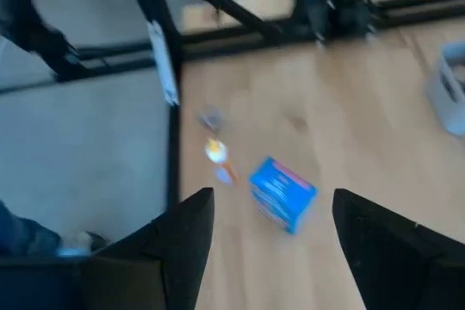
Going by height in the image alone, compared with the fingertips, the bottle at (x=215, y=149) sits higher.
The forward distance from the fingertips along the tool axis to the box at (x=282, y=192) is 19.5 cm.
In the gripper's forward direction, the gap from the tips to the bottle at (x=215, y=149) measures 27.4 cm.
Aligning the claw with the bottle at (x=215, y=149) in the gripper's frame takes 6.0 cm to the left and 7.7 cm down.
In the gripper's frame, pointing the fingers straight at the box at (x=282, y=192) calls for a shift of 2.7 cm to the right and 10.3 cm down.
